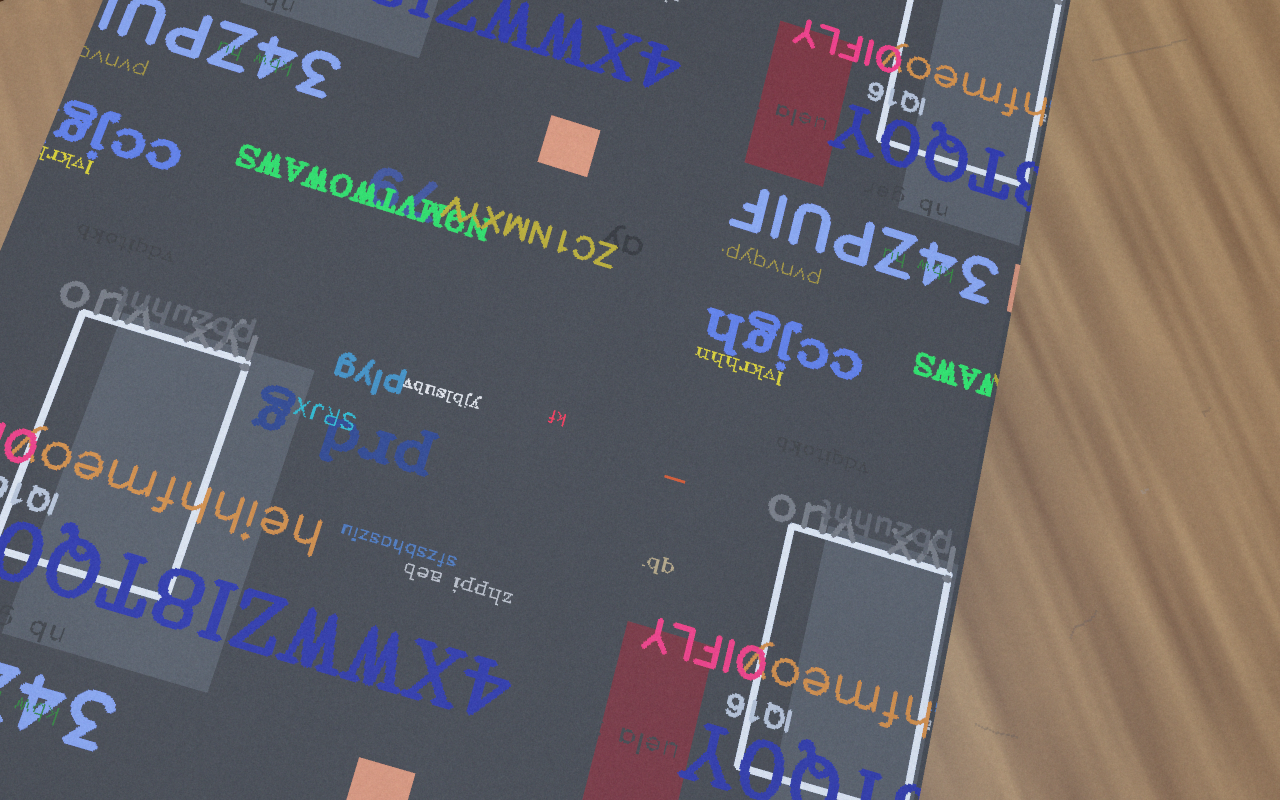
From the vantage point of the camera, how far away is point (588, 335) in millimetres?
366

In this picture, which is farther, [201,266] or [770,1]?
[770,1]

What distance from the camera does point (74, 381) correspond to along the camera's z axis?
34.7cm

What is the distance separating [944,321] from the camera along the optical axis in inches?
14.90

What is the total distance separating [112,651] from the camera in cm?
33.2

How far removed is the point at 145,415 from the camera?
1.138 ft

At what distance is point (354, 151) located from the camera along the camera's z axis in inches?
14.59

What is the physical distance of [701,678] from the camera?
347 millimetres

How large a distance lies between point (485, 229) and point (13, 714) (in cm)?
10.0

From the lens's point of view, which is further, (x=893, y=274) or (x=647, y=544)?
(x=893, y=274)

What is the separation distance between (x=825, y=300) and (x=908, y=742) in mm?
70

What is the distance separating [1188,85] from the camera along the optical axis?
0.437 m

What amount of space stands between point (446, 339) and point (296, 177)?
3.4 centimetres

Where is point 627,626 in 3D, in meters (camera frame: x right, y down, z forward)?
(-0.002, 0.032, 0.348)

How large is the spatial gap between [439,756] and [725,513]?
0.056m

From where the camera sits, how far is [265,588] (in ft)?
1.115

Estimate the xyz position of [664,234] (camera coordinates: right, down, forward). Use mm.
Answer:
(4, -25, 375)

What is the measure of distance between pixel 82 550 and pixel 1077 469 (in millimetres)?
161

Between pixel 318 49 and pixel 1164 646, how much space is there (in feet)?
0.530

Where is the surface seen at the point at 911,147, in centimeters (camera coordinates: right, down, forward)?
(4.3, -4.0, 39.0)
